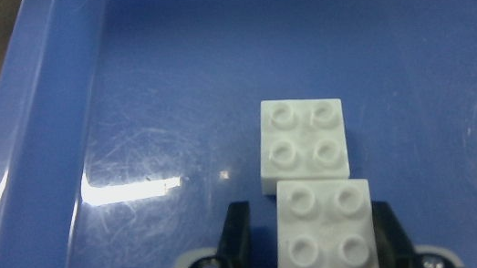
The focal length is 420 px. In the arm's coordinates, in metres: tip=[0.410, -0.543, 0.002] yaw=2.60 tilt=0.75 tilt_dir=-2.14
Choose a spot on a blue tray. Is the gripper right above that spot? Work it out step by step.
Blue tray: at (412, 5)
Spot straight below the gripper: (308, 226)
Offset right in the image ≈ 0.062 m
Offset up in the image ≈ 0.113 m
Image right, in the arm's axes = (cos(yaw), sin(yaw)) = (cos(2.60), sin(2.60)) = (-0.857, 0.516)
Image up, in the arm's axes = (-sin(yaw), cos(yaw)) = (-0.516, -0.857)
Move = offset right × image right + offset up × image up = 0.062 × (-0.857, 0.516) + 0.113 × (-0.516, -0.857) = (-0.111, -0.065) m
New position = tip + move = (0.410, -0.543) + (-0.111, -0.065) = (0.299, -0.608) m
Distance to move = √((-0.111)² + (-0.065)²) = 0.129 m
Lined up (within 0.02 m)? 0.129 ≥ 0.02, so no
